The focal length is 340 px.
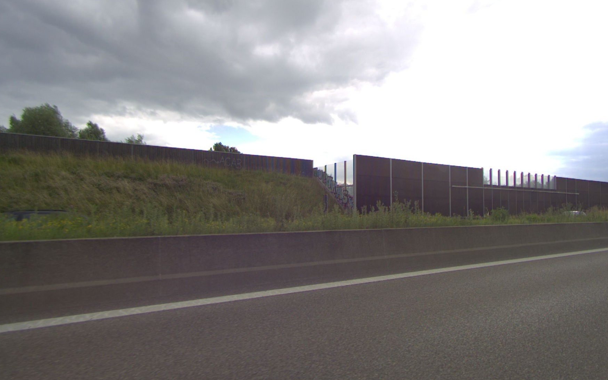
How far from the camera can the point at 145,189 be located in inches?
1150

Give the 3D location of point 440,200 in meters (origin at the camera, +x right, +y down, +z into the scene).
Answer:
(16.60, 1.19, 41.68)

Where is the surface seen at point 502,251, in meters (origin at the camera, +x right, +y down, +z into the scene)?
(6.05, 1.81, 10.49)

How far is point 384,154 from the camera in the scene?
1466 inches

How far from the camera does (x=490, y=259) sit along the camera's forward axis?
30.6 feet

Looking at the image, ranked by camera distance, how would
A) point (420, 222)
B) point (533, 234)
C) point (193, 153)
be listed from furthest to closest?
point (193, 153), point (533, 234), point (420, 222)

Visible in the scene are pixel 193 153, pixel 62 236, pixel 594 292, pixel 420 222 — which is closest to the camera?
pixel 62 236

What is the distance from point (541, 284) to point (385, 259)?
2.98 metres

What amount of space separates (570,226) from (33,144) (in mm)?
38409

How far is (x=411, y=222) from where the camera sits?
9.27 m

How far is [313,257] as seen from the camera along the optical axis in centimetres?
702

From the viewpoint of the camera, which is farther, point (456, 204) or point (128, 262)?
point (456, 204)

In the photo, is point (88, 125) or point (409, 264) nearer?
point (409, 264)

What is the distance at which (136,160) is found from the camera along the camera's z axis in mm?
33056

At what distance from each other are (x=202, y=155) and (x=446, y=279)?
3458cm

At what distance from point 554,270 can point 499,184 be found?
4615cm

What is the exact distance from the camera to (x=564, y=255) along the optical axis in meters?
10.3

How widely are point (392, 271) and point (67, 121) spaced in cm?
4538

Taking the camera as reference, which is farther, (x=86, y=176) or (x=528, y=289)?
(x=86, y=176)

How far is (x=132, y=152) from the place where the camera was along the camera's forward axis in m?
34.0

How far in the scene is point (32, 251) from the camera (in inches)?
183

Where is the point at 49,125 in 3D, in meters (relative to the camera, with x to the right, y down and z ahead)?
(-23.82, -5.78, 31.58)

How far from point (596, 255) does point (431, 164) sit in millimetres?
31699
